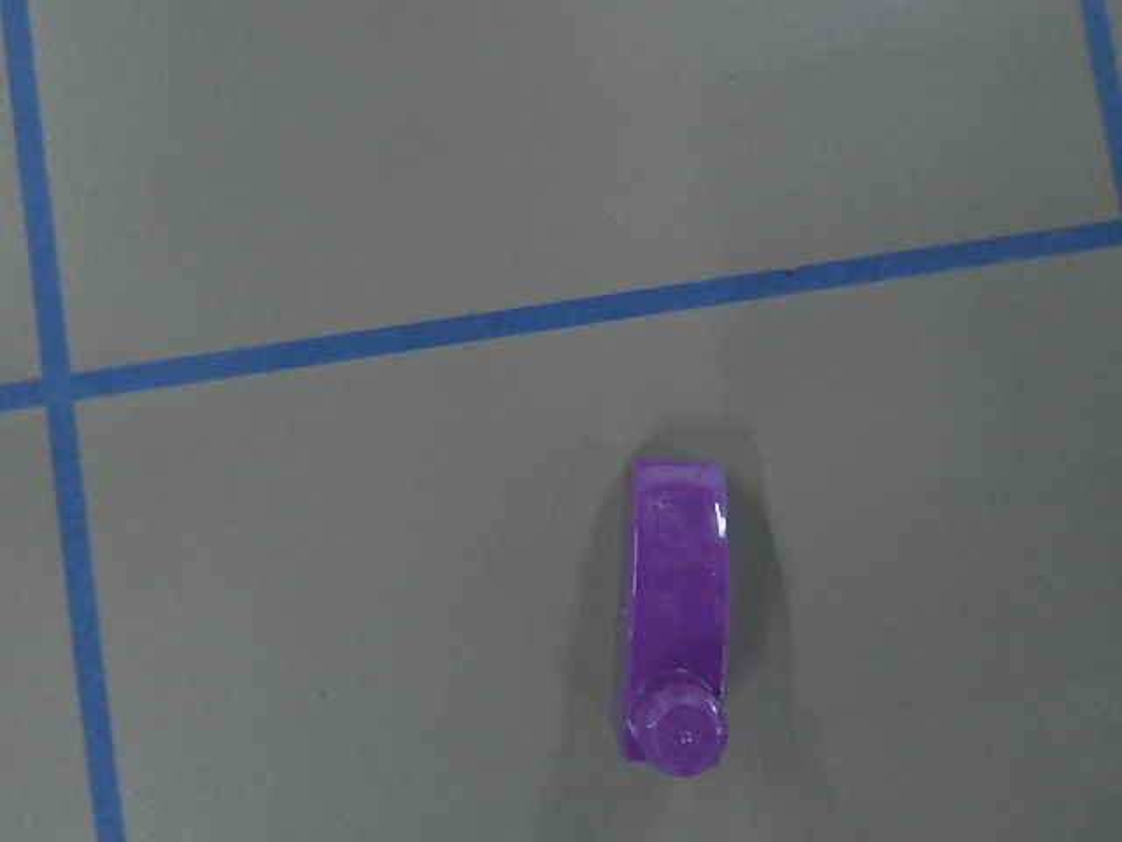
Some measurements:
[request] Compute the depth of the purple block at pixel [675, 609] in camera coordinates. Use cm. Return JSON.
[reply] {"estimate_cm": 26}
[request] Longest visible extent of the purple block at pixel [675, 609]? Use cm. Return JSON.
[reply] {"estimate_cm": 10}
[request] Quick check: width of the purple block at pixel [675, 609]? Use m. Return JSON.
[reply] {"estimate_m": 0.03}
